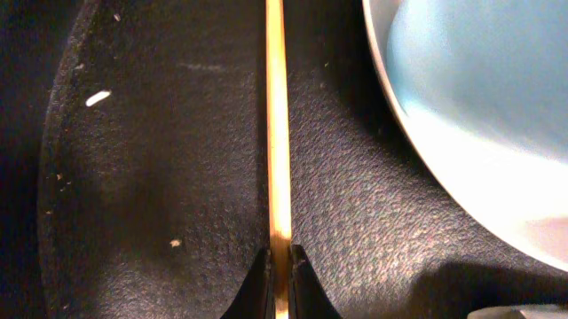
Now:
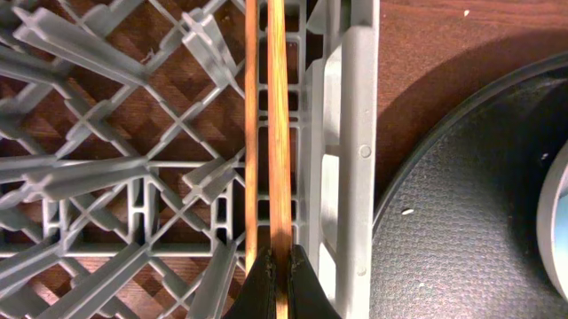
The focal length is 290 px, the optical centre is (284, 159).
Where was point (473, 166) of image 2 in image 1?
out of view
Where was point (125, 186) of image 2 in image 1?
out of view
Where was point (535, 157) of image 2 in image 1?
out of view
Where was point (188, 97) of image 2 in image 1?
out of view
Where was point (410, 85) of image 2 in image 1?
out of view
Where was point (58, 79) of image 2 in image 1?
out of view
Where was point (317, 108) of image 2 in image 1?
out of view
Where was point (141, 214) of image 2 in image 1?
out of view
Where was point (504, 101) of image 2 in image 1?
out of view
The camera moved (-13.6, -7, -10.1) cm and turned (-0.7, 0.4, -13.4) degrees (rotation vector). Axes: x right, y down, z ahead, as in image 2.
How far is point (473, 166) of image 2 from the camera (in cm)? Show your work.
In image 1: out of view, so can't triangulate
Depth by eye: about 19.7 cm
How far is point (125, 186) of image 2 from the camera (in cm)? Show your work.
In image 1: out of view, so can't triangulate
Depth by eye: about 17.7 cm
